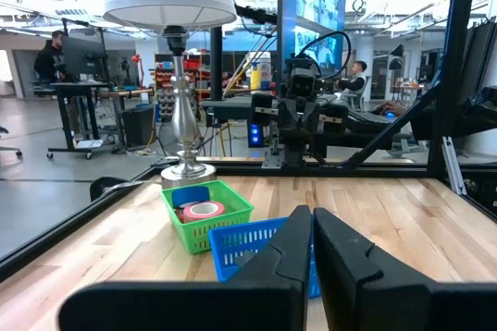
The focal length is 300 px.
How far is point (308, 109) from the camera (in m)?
0.575
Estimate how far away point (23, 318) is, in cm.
31.4
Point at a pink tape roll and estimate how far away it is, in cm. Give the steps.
Pixel: (205, 210)
Edges: (183, 215), (223, 206)
Size in the image = √((223 − 183)² + (215 − 206)²) = 41 px
True size ≈ 6.4 cm
Depth = focal length × true size ÷ size in the image = 300 × 6.4 ÷ 41 = 46.8 cm
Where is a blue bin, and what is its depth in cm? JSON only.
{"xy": [239, 239], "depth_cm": 38.8}
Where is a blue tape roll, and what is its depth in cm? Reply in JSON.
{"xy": [193, 193], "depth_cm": 55.0}
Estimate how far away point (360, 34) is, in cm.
330.8
